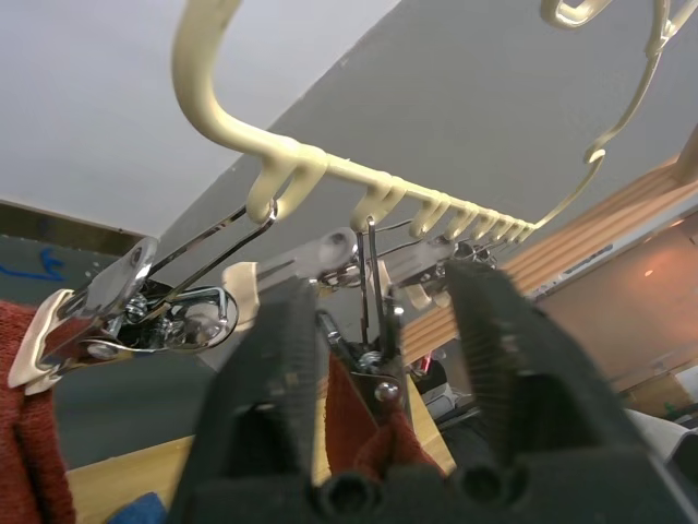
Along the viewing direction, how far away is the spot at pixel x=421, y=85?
725 millimetres
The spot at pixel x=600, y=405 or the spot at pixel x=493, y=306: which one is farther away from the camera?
The spot at pixel x=493, y=306
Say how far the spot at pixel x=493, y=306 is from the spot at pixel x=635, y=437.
32 millimetres
